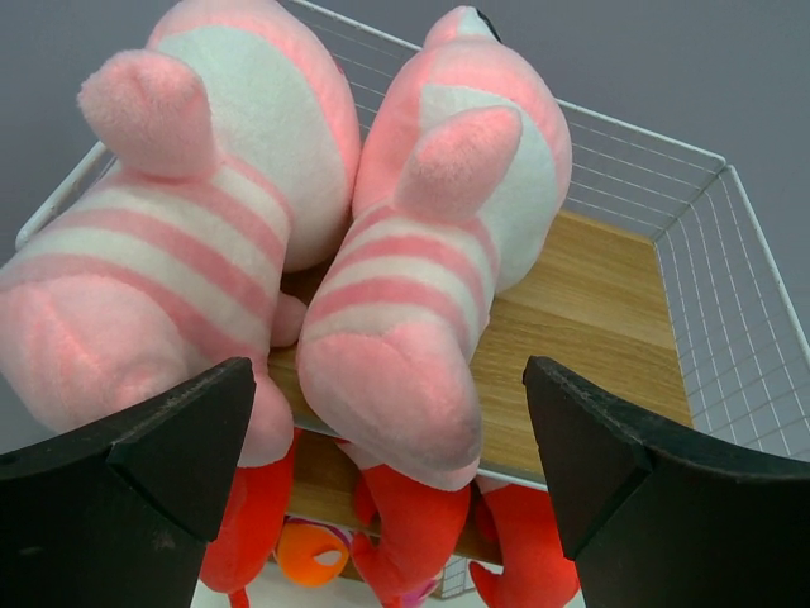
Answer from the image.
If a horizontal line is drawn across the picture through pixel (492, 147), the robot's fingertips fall below it.
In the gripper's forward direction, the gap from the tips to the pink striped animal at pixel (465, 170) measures 4.8cm.
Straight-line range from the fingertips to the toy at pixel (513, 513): 20.4cm.
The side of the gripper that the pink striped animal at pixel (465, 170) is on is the right.
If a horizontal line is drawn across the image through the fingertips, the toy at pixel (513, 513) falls below it.
